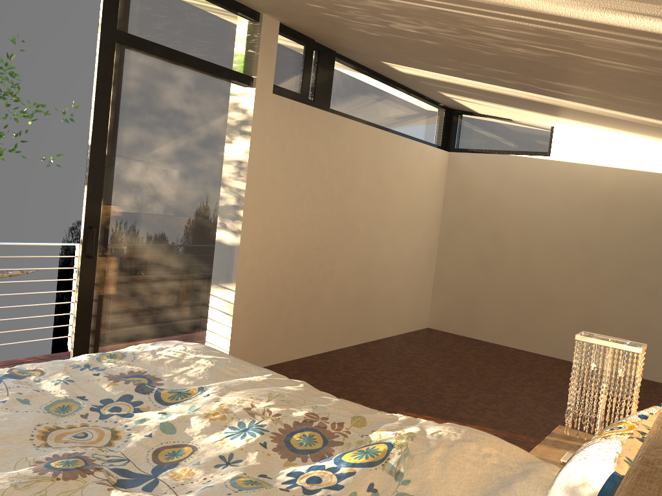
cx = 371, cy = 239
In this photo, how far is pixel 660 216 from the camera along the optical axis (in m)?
5.15

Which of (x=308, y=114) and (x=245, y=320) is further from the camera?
(x=308, y=114)

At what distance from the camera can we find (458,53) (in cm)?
356

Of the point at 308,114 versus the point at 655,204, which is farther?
the point at 655,204

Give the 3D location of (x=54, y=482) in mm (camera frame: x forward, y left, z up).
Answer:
(1217, 675, -518)

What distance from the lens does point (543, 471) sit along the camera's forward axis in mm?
1499

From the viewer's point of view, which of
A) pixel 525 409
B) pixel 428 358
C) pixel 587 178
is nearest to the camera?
pixel 525 409

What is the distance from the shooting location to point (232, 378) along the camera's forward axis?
2.10 metres

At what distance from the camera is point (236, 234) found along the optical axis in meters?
3.90

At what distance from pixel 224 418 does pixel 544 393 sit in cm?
332

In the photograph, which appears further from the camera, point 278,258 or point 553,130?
point 553,130

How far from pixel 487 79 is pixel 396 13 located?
1382 millimetres

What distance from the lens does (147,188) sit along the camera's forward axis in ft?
10.8

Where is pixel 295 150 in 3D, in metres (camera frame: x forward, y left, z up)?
(4.24, 0.56, 0.66)

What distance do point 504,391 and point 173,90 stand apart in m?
3.12

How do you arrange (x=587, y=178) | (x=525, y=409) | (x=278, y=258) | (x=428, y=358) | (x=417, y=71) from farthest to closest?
(x=587, y=178) > (x=428, y=358) > (x=417, y=71) > (x=278, y=258) > (x=525, y=409)

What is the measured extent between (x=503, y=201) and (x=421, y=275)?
3.81 feet

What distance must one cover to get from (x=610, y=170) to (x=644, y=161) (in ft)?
0.97

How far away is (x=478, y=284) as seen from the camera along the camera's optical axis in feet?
20.0

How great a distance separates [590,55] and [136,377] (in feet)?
8.28

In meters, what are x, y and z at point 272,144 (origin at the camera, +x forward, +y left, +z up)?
(4.03, 0.69, 0.67)

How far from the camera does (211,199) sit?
3685 millimetres

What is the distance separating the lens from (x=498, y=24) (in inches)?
106
